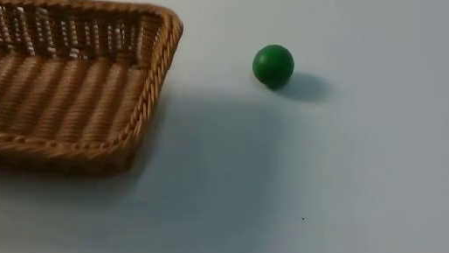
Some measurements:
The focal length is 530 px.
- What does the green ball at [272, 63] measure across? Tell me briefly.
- Around 4.2 cm across.
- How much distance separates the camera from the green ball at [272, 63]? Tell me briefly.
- Roughly 54.7 cm.
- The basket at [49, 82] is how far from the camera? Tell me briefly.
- About 57.8 cm.
